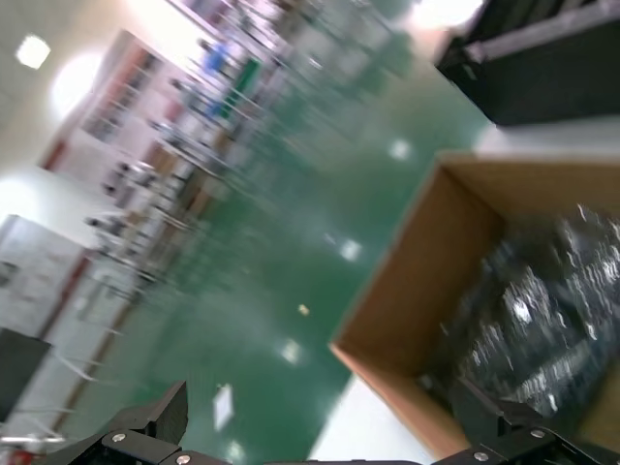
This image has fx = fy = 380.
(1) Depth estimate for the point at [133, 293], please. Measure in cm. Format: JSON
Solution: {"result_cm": 659}
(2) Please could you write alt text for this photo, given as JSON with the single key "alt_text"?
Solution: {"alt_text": "Blurry, tilted view from a gripper camera of an open cardboard box with shiny dark plastic inside, in a room with a glossy green floor."}
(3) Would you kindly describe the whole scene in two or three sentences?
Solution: The photo shows a tilted, blurry view of a large indoor workspace with a shiny green floor and bright lights. On the right, an open cardboard box holds something dark and glossy that looks like plastic wrapping, with a black object above it. Cluttered benches or equipment run along the wall on the left, and dark gripper fingers show at the bottom edge.
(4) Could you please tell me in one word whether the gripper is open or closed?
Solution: Open
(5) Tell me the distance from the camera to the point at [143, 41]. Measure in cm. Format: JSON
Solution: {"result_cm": 595}
